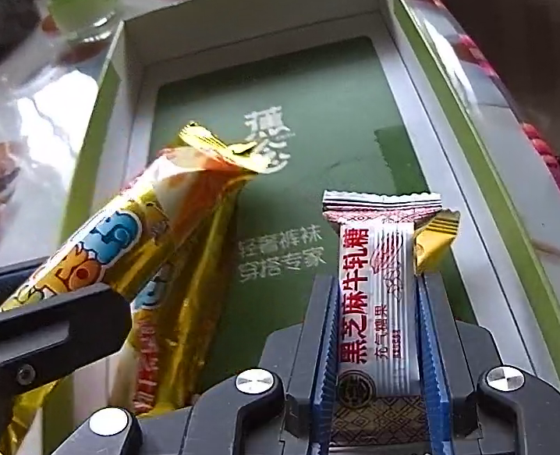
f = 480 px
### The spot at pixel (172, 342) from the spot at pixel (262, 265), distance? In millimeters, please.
46 mm

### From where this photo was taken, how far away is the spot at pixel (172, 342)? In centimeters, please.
Estimated at 14.5 cm.

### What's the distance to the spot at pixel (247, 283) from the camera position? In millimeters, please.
Somewhere near 172 mm.

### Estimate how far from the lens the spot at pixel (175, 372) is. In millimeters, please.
The depth is 141 mm.

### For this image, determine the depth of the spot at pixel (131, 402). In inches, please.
I'd estimate 5.2 in.

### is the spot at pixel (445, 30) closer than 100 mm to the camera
no

